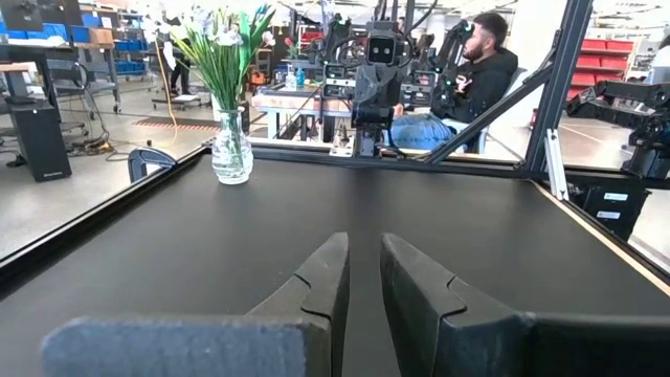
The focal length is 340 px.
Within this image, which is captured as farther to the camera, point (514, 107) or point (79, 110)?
point (79, 110)

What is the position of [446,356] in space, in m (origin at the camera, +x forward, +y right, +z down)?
(0.059, 0.019, 0.029)

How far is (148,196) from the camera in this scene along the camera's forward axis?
1.801 feet

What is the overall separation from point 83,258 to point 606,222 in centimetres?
94.4

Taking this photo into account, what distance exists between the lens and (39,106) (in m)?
2.759

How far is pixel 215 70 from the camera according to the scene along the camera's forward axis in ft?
1.792

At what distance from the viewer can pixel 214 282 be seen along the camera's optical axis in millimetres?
356

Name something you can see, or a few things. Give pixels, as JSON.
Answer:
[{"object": "person", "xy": [476, 72]}]

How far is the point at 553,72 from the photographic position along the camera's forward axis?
2.147 feet

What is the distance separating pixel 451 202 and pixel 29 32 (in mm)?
4722

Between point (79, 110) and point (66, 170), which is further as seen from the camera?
point (79, 110)

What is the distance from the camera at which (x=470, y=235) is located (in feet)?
1.575

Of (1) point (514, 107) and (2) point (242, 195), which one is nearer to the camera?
(2) point (242, 195)

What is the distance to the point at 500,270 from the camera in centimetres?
40.1

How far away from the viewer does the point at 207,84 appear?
0.556 meters

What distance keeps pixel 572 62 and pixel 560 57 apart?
0.077ft

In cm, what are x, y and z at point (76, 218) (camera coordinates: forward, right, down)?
(44.5, -34.5, 3.5)

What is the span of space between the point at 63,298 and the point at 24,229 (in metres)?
2.427
